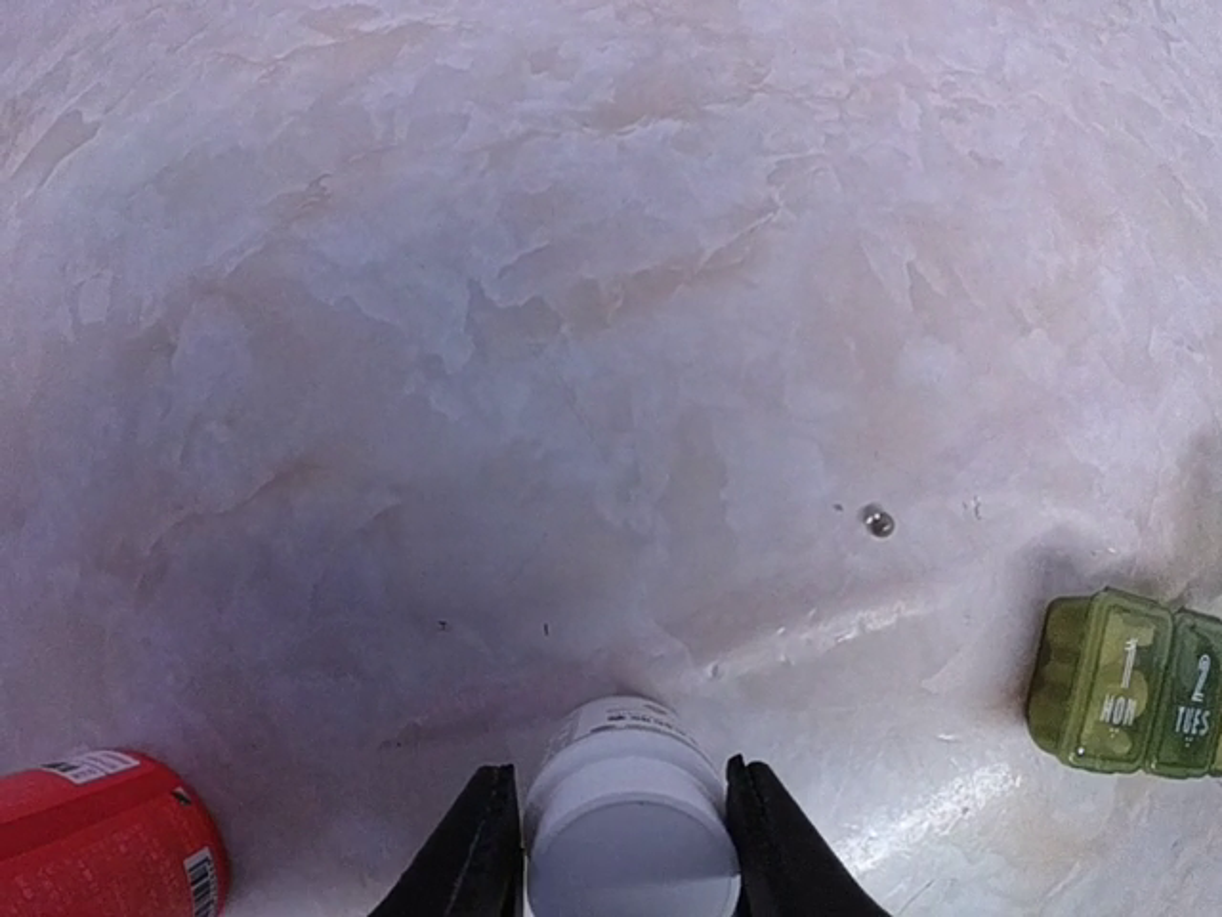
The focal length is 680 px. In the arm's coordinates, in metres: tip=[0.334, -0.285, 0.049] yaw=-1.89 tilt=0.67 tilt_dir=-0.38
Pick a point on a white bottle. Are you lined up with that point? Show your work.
White bottle: at (631, 812)
Spot straight below the gripper: (621, 793)
Offset right in the image ≈ 0.000 m
Offset up in the image ≈ 0.002 m
Image right, in the arm's axes = (cos(yaw), sin(yaw)) = (cos(-1.89), sin(-1.89)) = (-0.314, -0.949)
Image up, in the arm's axes = (-sin(yaw), cos(yaw)) = (0.949, -0.314)
Move = offset right × image right + offset up × image up = 0.000 × (-0.314, -0.949) + 0.002 × (0.949, -0.314) = (0.002, -0.001) m
New position = tip + move = (0.334, -0.285) + (0.002, -0.001) = (0.336, -0.286) m
Distance to move = √(0.002² + (-0.001)²) = 0.002 m
Lined up (within 0.02 m)? 0.002 < 0.02, so yes
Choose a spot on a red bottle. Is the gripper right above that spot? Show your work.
Red bottle: at (105, 841)
Spot straight below the gripper: (621, 793)
Offset right in the image ≈ -0.099 m
Offset up in the image ≈ -0.021 m
Image right, in the arm's axes = (cos(yaw), sin(yaw)) = (cos(-1.89), sin(-1.89)) = (-0.314, -0.949)
Image up, in the arm's axes = (-sin(yaw), cos(yaw)) = (0.949, -0.314)
Move = offset right × image right + offset up × image up = -0.099 × (-0.314, -0.949) + (-0.021) × (0.949, -0.314) = (0.011, 0.101) m
New position = tip + move = (0.334, -0.285) + (0.011, 0.101) = (0.345, -0.184) m
Distance to move = √(0.011² + 0.101²) = 0.102 m
Lined up (within 0.02 m)? 0.102 ≥ 0.02, so no
